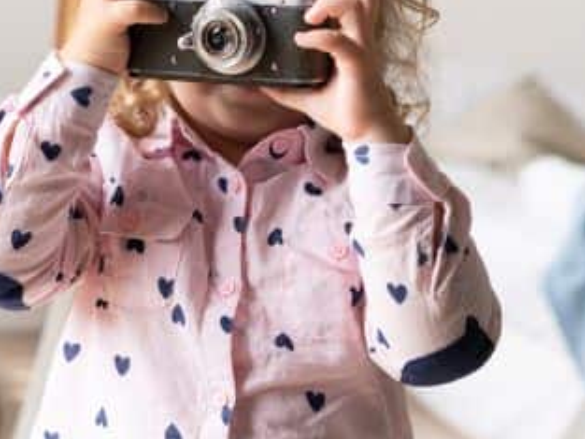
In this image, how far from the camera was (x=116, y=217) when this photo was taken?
1.32 meters

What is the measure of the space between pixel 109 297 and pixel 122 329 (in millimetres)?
23

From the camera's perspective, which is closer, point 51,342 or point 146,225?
point 146,225

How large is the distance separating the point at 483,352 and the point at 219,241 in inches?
7.3

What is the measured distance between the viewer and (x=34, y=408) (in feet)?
6.99

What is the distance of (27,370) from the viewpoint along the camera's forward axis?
12.5 feet

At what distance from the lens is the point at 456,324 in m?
1.24

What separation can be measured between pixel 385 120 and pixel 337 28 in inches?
2.5

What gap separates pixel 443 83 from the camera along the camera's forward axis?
3.84 metres

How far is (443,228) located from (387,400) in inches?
6.5

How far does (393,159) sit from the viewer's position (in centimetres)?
122

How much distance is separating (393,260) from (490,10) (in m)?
2.98

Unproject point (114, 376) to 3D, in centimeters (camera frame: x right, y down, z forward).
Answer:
(-11, 10, 131)

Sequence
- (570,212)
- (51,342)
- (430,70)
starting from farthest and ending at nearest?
(430,70) > (570,212) > (51,342)

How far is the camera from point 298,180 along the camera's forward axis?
133cm

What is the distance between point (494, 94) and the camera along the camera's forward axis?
3766 millimetres

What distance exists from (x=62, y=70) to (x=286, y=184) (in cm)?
17

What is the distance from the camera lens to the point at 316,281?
1.31 metres

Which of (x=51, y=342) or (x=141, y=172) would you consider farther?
(x=51, y=342)

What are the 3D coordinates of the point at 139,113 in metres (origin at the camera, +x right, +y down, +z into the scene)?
(-0.10, -0.07, 1.39)

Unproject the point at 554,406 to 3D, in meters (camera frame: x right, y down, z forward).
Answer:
(0.39, 0.28, 3.11)

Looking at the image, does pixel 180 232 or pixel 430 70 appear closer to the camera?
pixel 180 232

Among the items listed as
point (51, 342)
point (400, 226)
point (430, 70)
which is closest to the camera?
point (400, 226)
